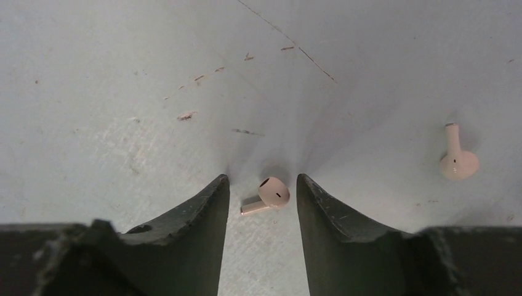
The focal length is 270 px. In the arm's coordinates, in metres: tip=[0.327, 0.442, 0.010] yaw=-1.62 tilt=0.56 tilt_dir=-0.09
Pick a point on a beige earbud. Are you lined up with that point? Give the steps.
Beige earbud: at (274, 192)
Spot straight below the gripper: (261, 178)
Offset right in the image ≈ 0.007 m
Offset up in the image ≈ -0.009 m
Image right, in the arm's axes = (cos(yaw), sin(yaw)) = (cos(-1.62), sin(-1.62)) = (-0.049, -0.999)
Image up, in the arm's axes = (-sin(yaw), cos(yaw)) = (0.999, -0.049)
Move = offset right × image right + offset up × image up = 0.007 × (-0.049, -0.999) + (-0.009) × (0.999, -0.049) = (-0.009, -0.007) m
Target = tip + move = (0.327, 0.442) + (-0.009, -0.007) = (0.318, 0.435) m
Length of the move = √((-0.009)² + (-0.007)²) = 0.011 m
Lined up (within 0.02 m)? 0.011 < 0.02, so yes
